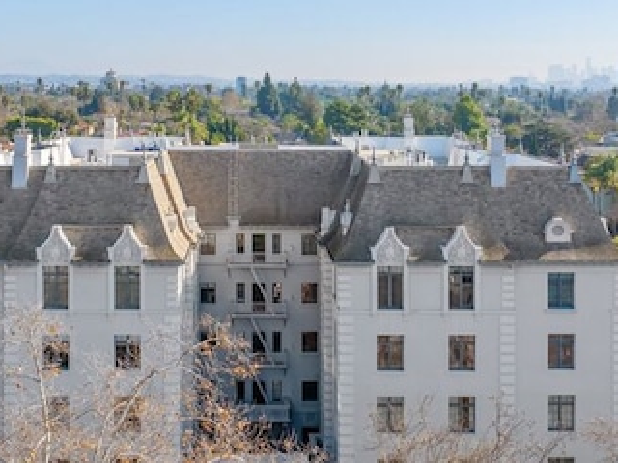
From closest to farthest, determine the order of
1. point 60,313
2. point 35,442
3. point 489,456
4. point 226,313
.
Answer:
point 35,442
point 489,456
point 60,313
point 226,313

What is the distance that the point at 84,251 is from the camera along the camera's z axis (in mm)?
37635

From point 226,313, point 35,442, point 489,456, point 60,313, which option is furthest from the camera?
point 226,313

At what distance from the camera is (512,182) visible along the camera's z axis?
132ft

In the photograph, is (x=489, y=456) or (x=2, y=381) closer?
(x=489, y=456)

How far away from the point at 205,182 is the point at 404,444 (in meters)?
17.3

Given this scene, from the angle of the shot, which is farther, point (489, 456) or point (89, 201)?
point (89, 201)

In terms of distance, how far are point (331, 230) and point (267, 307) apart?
515 cm

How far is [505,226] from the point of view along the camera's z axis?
3915 centimetres

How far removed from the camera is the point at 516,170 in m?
40.6

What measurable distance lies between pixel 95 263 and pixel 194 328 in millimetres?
7265

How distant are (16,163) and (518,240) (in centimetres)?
1962

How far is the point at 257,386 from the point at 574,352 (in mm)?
14033

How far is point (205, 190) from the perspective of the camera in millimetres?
46779

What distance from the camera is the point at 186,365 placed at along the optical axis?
122 ft

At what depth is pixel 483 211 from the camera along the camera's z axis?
39481mm

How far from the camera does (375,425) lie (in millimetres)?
37788

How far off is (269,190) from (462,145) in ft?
42.3

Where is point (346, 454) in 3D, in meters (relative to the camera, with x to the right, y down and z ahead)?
(1.37, 8.18, 37.92)

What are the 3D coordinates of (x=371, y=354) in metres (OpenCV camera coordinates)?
(2.28, 4.48, 37.84)

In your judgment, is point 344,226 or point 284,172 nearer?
point 344,226

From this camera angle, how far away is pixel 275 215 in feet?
151

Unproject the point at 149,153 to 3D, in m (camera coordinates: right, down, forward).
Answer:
(-7.36, -3.61, 47.23)
